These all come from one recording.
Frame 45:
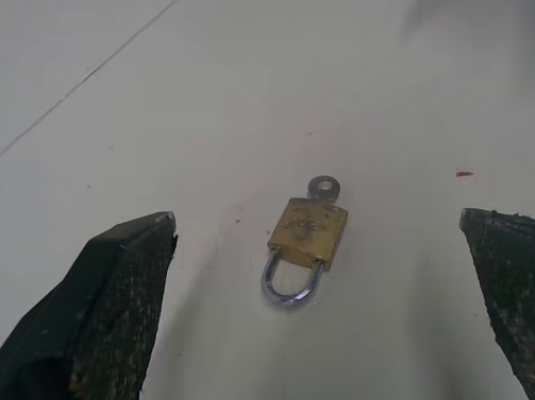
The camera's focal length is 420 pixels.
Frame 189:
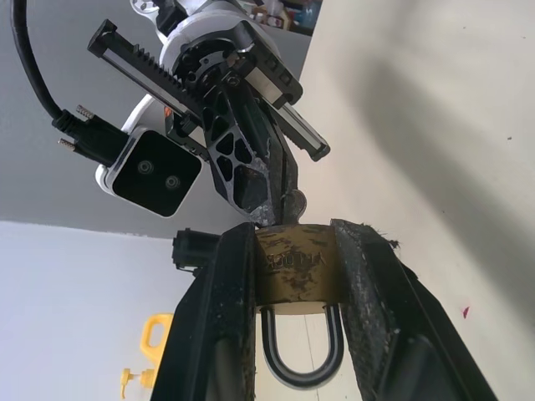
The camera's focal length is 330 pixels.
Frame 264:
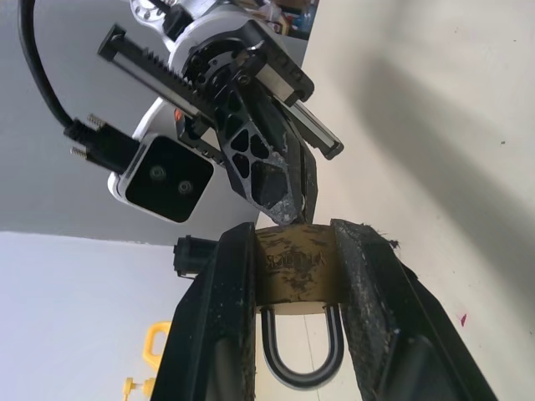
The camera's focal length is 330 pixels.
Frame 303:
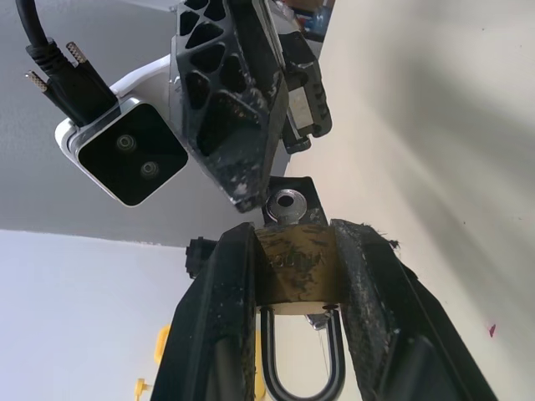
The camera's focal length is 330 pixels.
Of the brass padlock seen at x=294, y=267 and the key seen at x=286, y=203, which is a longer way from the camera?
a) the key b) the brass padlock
a) the key

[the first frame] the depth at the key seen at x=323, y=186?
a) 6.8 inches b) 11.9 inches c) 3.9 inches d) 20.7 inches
a) 6.8 inches

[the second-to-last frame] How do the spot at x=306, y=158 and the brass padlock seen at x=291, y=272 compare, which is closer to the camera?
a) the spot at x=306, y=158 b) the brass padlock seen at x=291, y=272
b) the brass padlock seen at x=291, y=272

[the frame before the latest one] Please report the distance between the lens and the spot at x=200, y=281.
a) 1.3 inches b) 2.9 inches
b) 2.9 inches

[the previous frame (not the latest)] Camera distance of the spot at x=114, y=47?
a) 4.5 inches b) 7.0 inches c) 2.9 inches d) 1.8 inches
a) 4.5 inches

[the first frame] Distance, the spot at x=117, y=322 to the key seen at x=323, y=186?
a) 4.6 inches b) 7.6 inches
a) 4.6 inches

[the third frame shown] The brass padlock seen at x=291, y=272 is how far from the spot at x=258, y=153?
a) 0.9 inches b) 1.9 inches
b) 1.9 inches

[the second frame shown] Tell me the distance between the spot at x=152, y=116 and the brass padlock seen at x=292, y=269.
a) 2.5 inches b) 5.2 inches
b) 5.2 inches

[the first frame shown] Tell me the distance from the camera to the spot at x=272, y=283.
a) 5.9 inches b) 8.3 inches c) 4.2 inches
a) 5.9 inches

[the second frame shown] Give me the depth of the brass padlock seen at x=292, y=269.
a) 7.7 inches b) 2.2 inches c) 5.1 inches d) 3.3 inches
d) 3.3 inches

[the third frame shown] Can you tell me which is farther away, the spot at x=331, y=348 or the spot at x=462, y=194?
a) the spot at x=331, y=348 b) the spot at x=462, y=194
b) the spot at x=462, y=194

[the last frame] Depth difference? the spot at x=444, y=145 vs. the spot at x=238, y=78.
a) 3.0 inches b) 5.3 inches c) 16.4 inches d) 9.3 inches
b) 5.3 inches

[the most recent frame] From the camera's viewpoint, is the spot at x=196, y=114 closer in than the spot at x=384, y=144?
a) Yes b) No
a) Yes

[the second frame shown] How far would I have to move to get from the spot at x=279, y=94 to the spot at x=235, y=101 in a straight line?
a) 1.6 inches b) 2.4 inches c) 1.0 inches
c) 1.0 inches

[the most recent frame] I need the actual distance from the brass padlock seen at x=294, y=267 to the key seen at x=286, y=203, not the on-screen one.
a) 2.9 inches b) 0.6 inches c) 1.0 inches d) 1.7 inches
d) 1.7 inches

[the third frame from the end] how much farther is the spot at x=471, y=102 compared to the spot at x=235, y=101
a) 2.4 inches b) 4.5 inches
a) 2.4 inches

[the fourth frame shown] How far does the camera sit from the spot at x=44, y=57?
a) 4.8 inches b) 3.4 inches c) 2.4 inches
a) 4.8 inches

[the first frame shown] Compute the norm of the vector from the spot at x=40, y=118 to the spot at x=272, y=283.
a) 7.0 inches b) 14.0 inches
a) 7.0 inches

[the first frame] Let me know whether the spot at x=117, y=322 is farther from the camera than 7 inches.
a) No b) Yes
a) No

